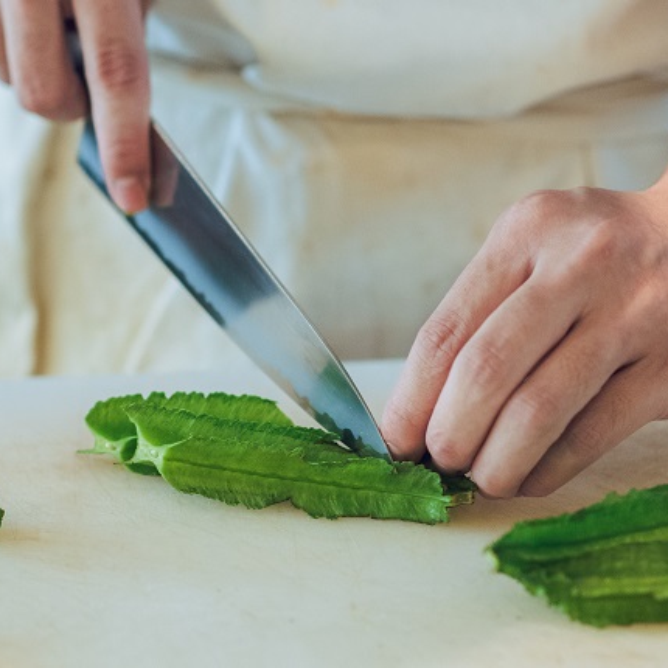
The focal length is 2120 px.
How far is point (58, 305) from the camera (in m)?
0.934
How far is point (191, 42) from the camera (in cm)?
88.2
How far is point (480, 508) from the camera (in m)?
0.690
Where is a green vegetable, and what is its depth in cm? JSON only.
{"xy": [263, 459], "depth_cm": 68.8}
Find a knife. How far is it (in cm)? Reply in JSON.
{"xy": [240, 292], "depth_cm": 75.7}
